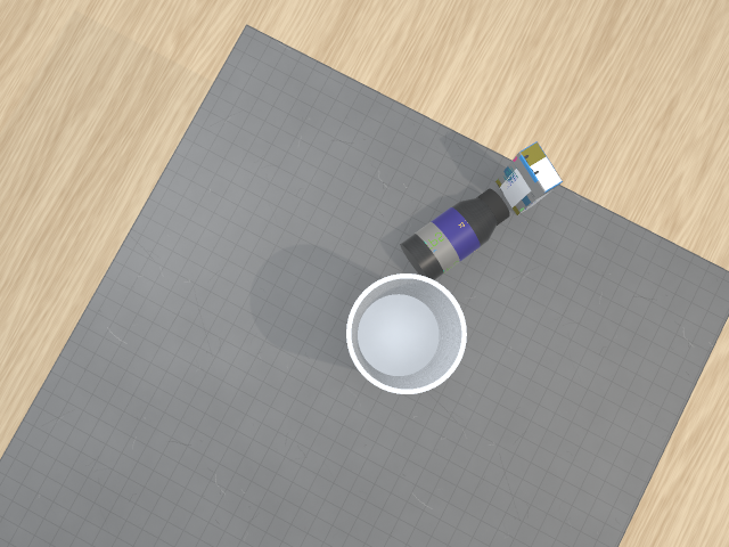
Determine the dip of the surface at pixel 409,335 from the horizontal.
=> about 0 deg
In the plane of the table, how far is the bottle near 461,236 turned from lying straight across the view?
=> about 36 deg
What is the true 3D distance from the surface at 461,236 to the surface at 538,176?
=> about 8.4 centimeters
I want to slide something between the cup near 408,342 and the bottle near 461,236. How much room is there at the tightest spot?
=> about 1.1 centimeters
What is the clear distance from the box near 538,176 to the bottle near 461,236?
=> about 1.2 centimeters
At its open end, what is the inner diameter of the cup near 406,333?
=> about 7.6 centimeters
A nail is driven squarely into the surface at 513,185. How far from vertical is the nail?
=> about 90 deg
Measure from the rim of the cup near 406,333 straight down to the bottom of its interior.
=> about 12.3 centimeters
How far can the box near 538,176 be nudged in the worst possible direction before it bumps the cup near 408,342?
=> about 10.8 centimeters
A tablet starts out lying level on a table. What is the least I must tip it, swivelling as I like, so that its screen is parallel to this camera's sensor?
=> about 6 deg
